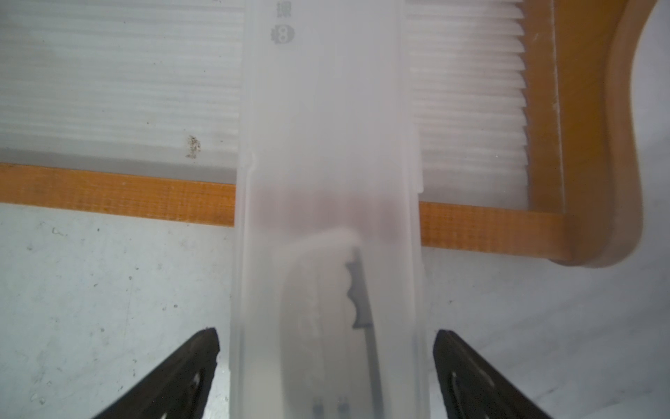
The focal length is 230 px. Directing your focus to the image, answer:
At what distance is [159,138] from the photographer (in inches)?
5.60

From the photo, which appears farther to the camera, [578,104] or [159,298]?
[159,298]

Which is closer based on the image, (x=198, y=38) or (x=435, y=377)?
(x=435, y=377)

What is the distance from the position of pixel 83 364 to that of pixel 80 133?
0.410ft

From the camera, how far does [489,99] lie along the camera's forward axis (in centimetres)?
13.4

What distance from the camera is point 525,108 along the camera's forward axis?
5.20 inches

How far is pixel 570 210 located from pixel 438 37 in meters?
0.112

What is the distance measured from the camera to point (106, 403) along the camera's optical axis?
0.123 metres

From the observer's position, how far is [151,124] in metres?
0.143

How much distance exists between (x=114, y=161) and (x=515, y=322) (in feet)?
0.802

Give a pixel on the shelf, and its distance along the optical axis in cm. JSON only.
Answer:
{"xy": [119, 196], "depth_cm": 11.8}

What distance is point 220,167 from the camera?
0.140 meters

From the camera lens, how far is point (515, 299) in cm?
12.5

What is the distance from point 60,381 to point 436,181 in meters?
0.227

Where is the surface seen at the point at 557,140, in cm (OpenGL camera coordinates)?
(11.6, 3.3, -11.8)

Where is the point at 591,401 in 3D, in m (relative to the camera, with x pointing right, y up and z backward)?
(0.132, -0.089, -0.117)

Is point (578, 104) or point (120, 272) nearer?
point (578, 104)

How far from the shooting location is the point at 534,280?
0.127m

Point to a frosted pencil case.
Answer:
[326, 145]
